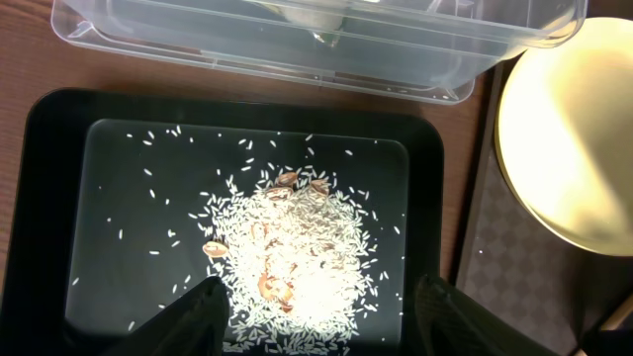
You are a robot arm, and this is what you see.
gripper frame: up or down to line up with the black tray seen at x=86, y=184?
Down.

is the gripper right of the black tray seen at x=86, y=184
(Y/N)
Y.

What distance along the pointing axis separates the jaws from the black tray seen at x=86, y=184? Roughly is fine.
0.14 metres.

